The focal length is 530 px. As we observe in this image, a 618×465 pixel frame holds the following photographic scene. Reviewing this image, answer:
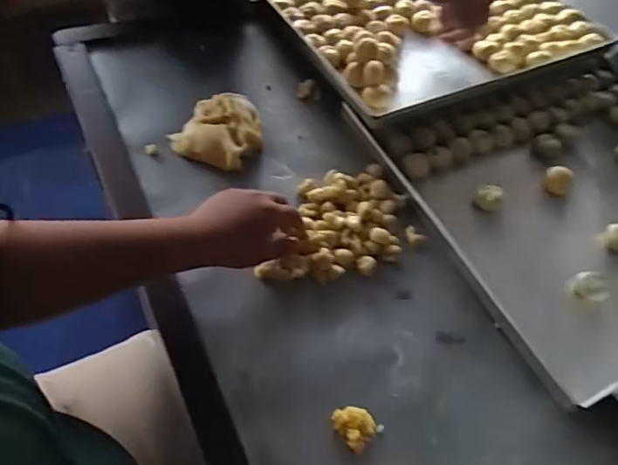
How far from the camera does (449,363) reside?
1.971 feet

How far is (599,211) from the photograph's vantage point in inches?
29.50

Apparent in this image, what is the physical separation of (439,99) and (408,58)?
0.445 ft

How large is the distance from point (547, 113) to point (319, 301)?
489mm

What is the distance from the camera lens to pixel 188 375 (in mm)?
557

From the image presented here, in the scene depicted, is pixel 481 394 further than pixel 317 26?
No

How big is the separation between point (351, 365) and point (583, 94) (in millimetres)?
609

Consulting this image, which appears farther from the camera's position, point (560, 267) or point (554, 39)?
point (554, 39)

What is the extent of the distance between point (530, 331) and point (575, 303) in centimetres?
7.0

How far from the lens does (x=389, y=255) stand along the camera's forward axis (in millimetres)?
664

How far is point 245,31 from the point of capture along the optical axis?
88.3 centimetres

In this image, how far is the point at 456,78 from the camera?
0.828 m

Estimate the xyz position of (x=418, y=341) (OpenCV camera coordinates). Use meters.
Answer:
(0.125, 0.124, 0.610)

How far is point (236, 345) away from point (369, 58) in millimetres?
468

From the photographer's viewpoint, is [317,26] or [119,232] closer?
[119,232]

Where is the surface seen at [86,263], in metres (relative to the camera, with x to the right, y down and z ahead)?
(-0.220, 0.031, 0.527)

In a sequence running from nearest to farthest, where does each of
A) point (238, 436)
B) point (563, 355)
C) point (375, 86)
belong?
1. point (238, 436)
2. point (563, 355)
3. point (375, 86)

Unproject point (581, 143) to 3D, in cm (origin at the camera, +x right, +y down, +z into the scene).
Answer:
(41.8, -13.6, 81.6)

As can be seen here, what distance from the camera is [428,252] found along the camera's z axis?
0.665m

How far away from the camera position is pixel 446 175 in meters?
0.754

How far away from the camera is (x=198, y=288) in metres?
0.598

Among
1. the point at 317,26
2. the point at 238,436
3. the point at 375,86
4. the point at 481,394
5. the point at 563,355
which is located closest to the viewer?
the point at 238,436

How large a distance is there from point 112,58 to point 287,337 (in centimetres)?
51.5
